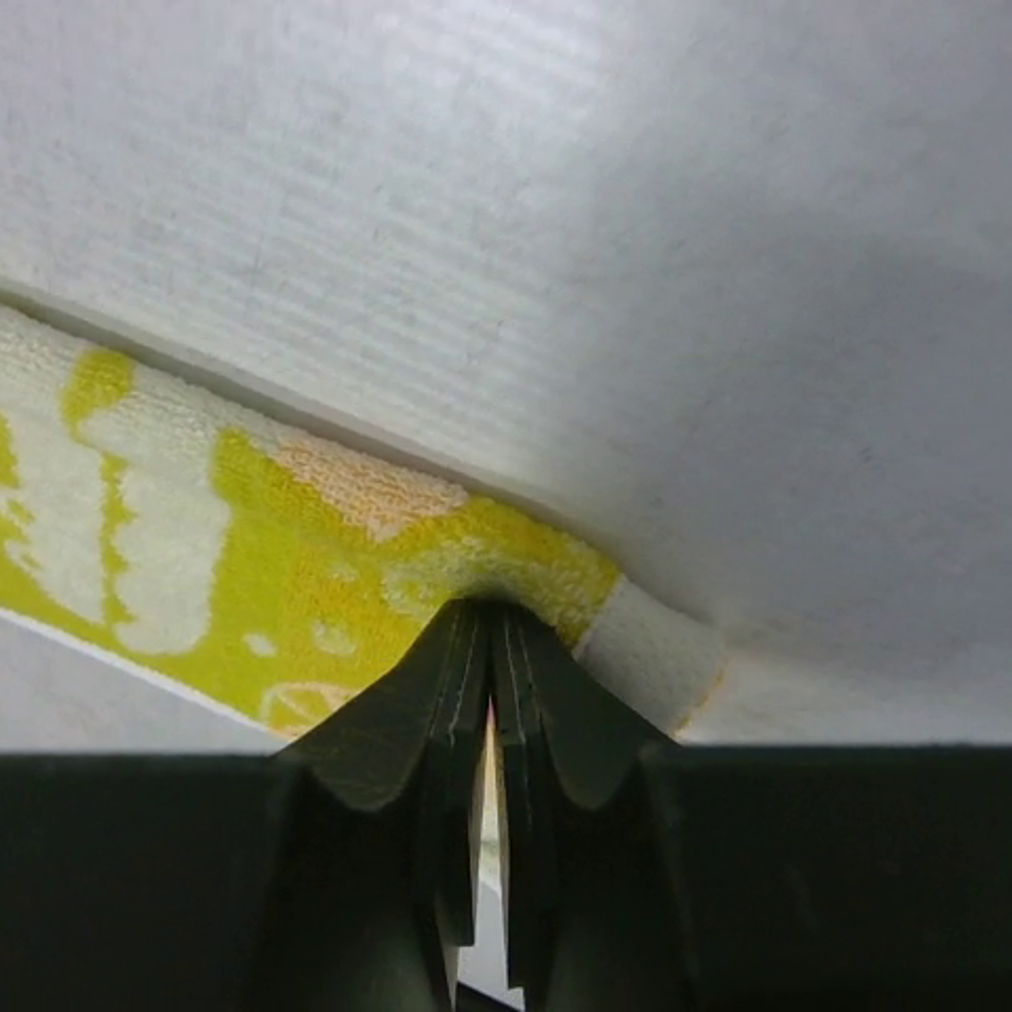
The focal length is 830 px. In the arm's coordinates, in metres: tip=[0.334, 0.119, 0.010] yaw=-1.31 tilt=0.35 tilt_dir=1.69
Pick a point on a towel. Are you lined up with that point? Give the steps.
Towel: at (182, 528)
Spot straight below the gripper: (480, 599)
Offset right in the image ~ -0.060 m
Offset up in the image ~ -0.001 m
Image right, in the arm's axes = (cos(yaw), sin(yaw)) = (cos(-1.31), sin(-1.31)) = (0.258, -0.966)
Image up, in the arm's axes = (-sin(yaw), cos(yaw)) = (0.966, 0.258)
Move = offset right * image right + offset up * image up = -0.060 * (0.258, -0.966) + (-0.001) * (0.966, 0.258) = (-0.016, 0.058) m
New position = tip + move = (0.334, 0.119) + (-0.016, 0.058) = (0.318, 0.177) m
Length of the move = sqrt((-0.016)**2 + 0.058**2) = 0.060 m
Lined up (within 0.02 m)? 0.060 >= 0.02, so no
